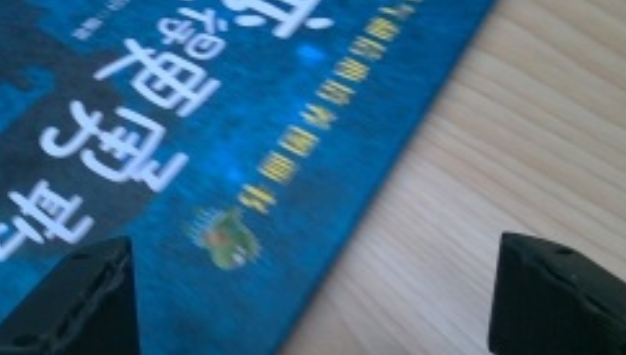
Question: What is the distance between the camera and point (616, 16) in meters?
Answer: 0.187

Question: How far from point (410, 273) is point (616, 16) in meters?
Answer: 0.115

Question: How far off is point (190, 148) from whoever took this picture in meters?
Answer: 0.135

